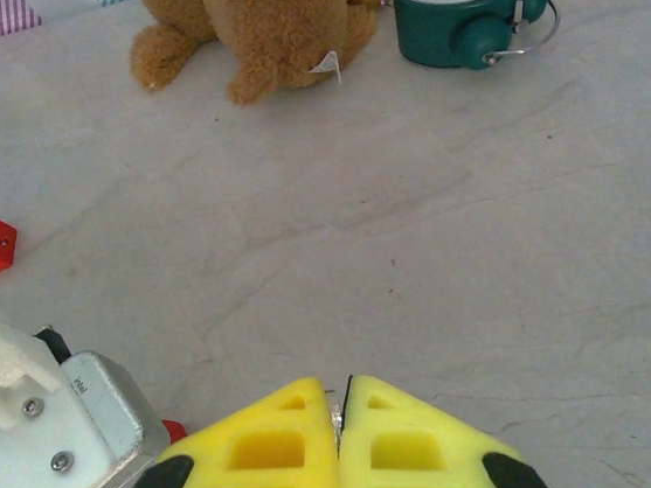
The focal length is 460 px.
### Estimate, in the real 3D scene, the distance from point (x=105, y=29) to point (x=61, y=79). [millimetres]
~77 millimetres

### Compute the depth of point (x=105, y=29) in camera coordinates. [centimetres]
~51.1 centimetres

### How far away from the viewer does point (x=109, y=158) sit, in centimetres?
~40.5 centimetres

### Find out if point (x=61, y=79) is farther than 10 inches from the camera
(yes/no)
yes

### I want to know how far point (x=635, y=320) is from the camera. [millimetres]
~226 millimetres

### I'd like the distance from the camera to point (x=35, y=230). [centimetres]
~39.2 centimetres

